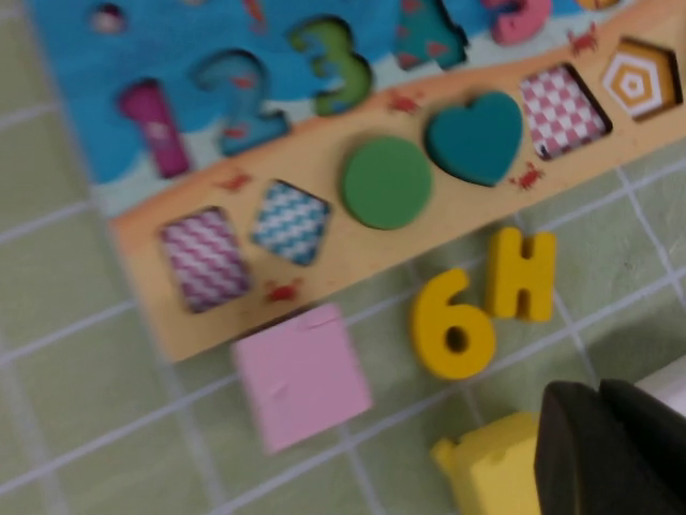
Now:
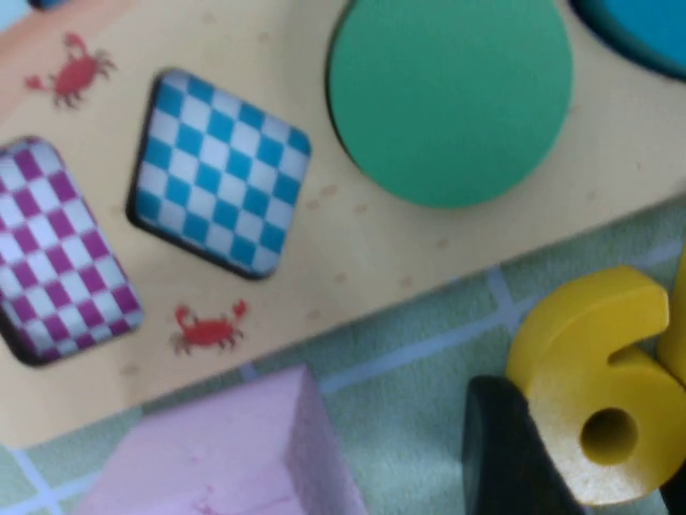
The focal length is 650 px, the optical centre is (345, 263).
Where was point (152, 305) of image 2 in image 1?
[257, 280]
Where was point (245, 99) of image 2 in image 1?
[306, 191]
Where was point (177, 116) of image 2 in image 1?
[272, 199]
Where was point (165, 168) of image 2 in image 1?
[266, 221]
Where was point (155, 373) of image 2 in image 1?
[257, 315]
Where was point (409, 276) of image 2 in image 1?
[373, 264]
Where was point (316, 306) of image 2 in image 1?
[333, 279]
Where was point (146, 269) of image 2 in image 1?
[256, 263]
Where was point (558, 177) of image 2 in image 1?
[431, 220]
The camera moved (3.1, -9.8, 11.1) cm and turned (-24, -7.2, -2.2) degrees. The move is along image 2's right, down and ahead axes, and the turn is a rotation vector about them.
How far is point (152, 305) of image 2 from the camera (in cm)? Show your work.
In image 1: (257, 280)
Lens distortion: small
Corrected for the turn = (257, 280) rotated by (24, 7.2, 2.2) degrees = (342, -7)
Disparity in y = -7 - 305 = -312 px
Pixels from centre = -7 - 263 = -270 px
Depth = (focal length * move down - pixels from centre * move ahead) / disparity = (650 * (-9.8) - (-270) * 11.1) / (-312) = (-6370 - (-2997)) / (-312) = -3373 / (-312) = 10.8 cm
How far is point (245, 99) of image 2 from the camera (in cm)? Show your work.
In image 1: (306, 191)
Lens distortion: small
Corrected for the turn = (306, 191) rotated by (24, 7.2, 2.2) degrees = (398, -118)
Disparity in y = -118 - 99 = -217 px
Pixels from centre = -118 - 263 = -381 px
Depth = (focal length * move down - pixels from centre * move ahead) / disparity = (650 * (-9.8) - (-381) * 11.1) / (-217) = (-6370 - (-4229.1)) / (-217) = -2140.9 / (-217) = 9.9 cm
